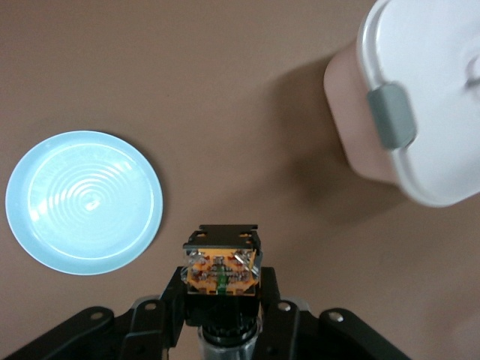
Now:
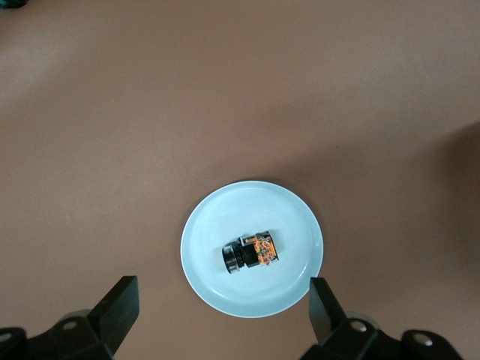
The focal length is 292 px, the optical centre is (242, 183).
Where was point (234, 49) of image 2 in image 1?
[50, 0]
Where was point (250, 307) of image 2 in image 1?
[95, 267]
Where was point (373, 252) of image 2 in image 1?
[218, 199]
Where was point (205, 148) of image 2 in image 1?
[29, 103]
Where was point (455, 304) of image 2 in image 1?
[302, 243]
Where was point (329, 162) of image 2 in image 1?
[163, 113]
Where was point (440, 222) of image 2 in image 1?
[278, 165]
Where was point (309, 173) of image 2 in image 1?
[144, 125]
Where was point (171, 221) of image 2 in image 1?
out of view
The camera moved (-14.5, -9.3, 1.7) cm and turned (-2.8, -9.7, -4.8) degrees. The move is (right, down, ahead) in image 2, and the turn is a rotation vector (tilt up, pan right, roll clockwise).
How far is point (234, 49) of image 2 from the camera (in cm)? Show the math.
Match in image 1: (50, 0)
Lens distortion: small
Without the rotation = (50, 0) rotated by (2.8, 9.7, 4.8) degrees = (125, -16)
Shift in x = 125 - 234 = -109 px
Pixels from centre = 125 - 242 = -117 px
Depth = (focal length * move right - pixels from centre * move ahead) / shift = (292 * (-14.5) - (-117) * 1.7) / (-109) = (-4234 - (-198.9)) / (-109) = -4035.1 / (-109) = 37.0 cm
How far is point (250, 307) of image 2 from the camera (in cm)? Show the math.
Match in image 1: (95, 267)
Lens distortion: small
Without the rotation = (95, 267) rotated by (2.8, 9.7, 4.8) degrees = (149, 237)
Shift in x = 149 - 250 = -101 px
Pixels from centre = 149 - 242 = -93 px
Depth = (focal length * move right - pixels from centre * move ahead) / shift = (292 * (-14.5) - (-93) * 1.7) / (-101) = (-4234 - (-158.1)) / (-101) = -4075.9 / (-101) = 40.4 cm
